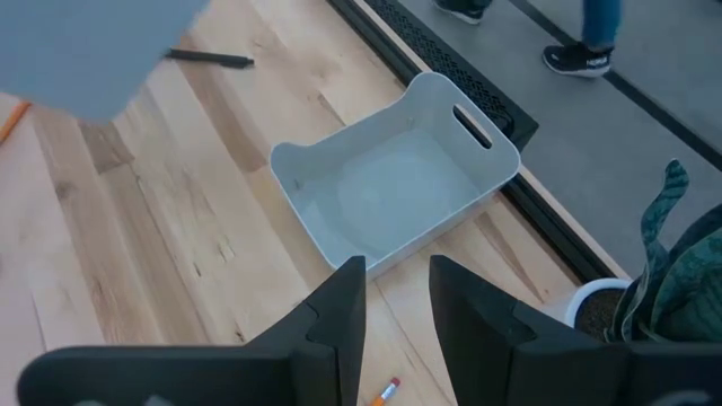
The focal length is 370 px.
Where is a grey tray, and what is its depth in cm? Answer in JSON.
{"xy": [389, 182], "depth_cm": 40.0}
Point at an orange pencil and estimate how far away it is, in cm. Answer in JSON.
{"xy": [18, 111], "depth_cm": 42.6}
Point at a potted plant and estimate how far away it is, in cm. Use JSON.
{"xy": [662, 308], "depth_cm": 21.4}
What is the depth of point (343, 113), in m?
0.440
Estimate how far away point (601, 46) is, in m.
1.559
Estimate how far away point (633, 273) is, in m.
1.267
